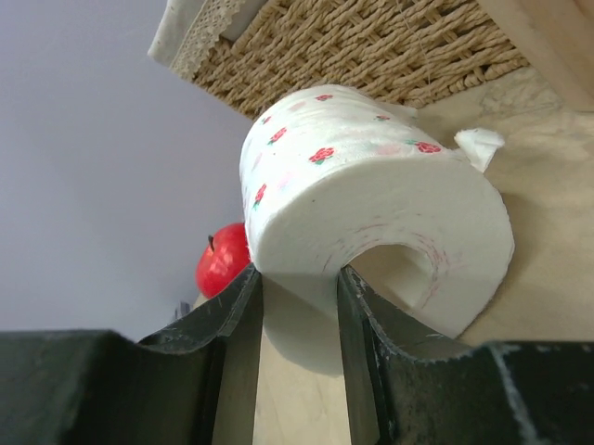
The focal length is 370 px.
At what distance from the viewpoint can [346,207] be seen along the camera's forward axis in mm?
122

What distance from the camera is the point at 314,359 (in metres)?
0.159

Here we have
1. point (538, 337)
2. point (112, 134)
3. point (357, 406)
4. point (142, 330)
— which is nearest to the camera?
point (538, 337)

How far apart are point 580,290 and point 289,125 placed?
0.137 m

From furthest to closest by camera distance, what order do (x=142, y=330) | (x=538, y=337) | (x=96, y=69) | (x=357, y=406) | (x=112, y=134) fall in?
(x=142, y=330) > (x=112, y=134) > (x=96, y=69) > (x=357, y=406) > (x=538, y=337)

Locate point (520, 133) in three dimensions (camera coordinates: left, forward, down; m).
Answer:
(-0.113, 0.190, -0.049)

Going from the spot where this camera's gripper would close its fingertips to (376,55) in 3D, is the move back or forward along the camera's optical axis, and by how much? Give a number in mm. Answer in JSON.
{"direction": "forward", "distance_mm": 82}

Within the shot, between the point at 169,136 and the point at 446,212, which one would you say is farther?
the point at 169,136

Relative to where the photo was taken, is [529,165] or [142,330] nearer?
[529,165]

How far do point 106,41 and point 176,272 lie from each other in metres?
0.309

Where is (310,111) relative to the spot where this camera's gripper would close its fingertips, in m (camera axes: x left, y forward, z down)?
(-0.004, 0.023, -0.073)

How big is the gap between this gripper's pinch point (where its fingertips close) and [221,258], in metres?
0.168

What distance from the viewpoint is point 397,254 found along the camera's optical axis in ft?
0.498

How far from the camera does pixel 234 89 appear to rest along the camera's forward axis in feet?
1.068

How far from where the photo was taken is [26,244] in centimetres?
46.0

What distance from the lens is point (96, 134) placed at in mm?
445

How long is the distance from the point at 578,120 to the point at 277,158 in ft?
0.460

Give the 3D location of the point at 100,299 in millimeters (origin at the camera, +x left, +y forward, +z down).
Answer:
(290, 516, 102)

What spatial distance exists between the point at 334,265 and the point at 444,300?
2.15 inches

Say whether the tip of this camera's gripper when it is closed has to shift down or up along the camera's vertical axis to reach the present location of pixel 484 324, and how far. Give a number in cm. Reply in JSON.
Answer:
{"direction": "down", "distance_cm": 2.6}

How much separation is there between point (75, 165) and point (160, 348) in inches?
18.52

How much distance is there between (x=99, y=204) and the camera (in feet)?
1.551

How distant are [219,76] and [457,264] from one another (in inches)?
10.11

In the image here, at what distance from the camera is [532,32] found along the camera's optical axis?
136 millimetres

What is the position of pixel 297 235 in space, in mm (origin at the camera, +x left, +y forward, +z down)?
(2, 126, 2)

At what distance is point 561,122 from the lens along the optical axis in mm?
173

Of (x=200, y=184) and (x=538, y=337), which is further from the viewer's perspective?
(x=200, y=184)
